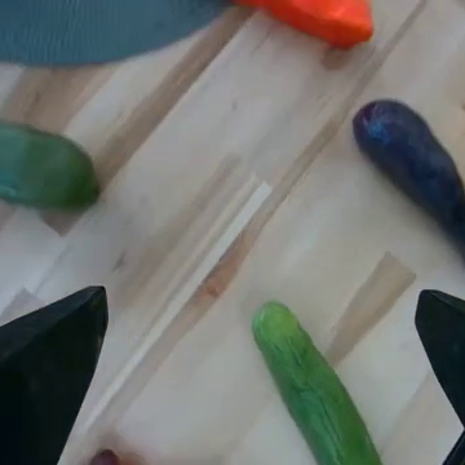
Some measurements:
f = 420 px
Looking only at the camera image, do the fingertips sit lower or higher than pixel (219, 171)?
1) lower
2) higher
1)
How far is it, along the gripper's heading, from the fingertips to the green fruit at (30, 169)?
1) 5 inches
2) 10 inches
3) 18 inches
1)
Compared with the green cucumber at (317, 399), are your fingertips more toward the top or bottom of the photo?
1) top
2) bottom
1)
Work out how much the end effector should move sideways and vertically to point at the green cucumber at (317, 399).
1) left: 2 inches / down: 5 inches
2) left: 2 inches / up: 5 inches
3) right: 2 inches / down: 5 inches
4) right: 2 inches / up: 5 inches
3)
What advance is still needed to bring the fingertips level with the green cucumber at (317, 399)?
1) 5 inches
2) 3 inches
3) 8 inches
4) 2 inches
1)
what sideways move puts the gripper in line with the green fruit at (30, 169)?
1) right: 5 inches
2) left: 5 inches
2)
